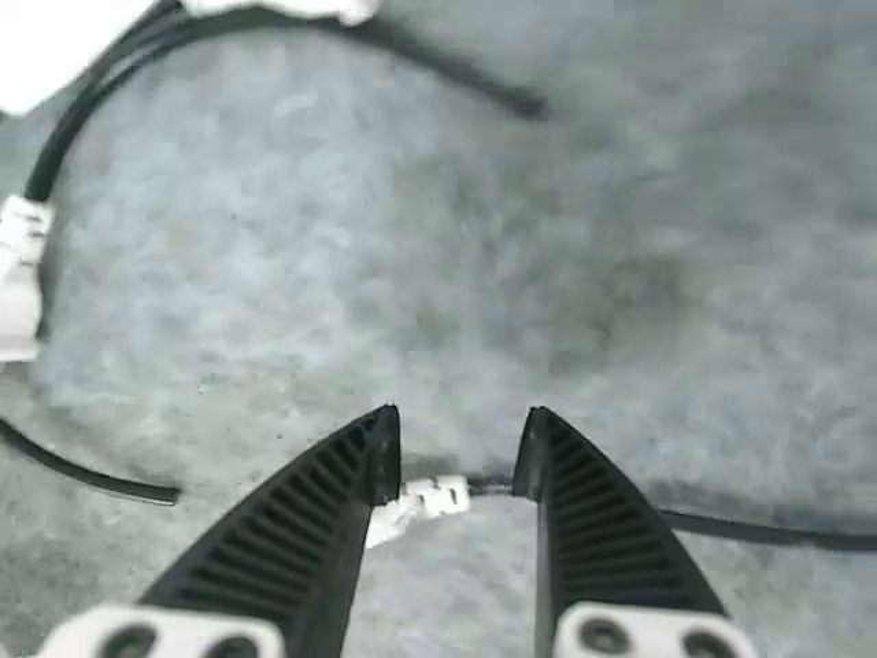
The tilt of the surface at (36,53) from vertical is 86 deg.
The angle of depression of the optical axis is 73 deg.
